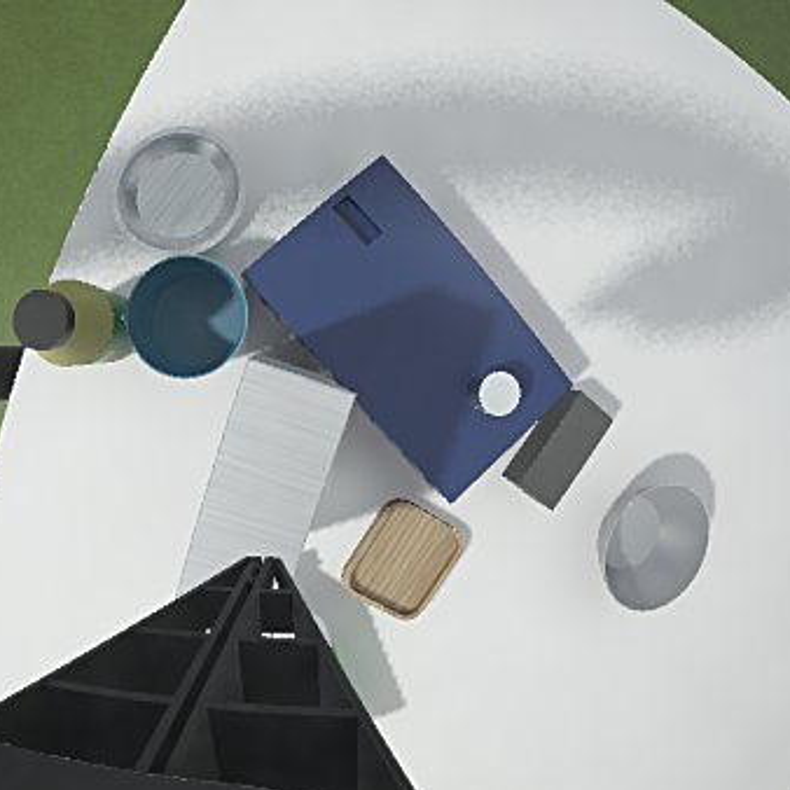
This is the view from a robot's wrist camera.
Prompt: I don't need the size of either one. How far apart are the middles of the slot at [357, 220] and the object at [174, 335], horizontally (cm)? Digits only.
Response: 12.1

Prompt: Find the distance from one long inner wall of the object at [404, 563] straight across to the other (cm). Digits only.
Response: 6.2

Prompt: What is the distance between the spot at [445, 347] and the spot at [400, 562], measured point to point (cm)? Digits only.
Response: 16.7

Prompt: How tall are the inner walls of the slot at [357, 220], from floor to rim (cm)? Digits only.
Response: 0.9

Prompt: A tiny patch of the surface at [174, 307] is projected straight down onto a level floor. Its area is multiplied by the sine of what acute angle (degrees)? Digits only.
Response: 89

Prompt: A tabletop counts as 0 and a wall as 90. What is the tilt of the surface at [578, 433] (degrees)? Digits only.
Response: 0

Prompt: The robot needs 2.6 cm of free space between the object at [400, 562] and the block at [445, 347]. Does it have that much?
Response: No.

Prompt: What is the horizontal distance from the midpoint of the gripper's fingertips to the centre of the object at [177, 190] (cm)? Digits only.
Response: 17.7

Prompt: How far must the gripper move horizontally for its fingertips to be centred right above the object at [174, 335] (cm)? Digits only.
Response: 9.0

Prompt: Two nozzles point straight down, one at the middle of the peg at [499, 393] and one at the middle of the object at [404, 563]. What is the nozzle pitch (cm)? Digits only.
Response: 13.7

